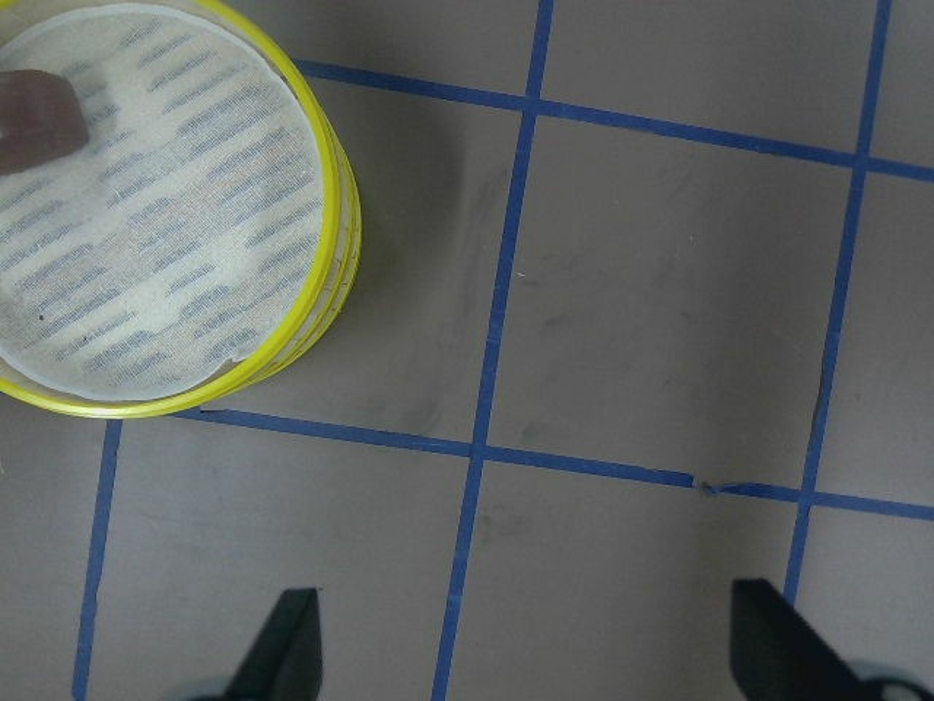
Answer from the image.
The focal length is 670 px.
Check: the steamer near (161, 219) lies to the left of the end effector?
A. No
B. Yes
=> B
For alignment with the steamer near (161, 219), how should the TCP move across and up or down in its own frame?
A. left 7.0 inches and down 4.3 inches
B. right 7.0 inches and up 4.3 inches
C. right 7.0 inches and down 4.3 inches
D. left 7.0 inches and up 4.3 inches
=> D
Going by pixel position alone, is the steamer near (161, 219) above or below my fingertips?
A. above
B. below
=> A
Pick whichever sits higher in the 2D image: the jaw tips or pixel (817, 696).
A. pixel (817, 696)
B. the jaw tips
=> B
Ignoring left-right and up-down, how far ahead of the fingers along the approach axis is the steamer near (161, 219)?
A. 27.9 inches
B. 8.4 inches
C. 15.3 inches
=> B
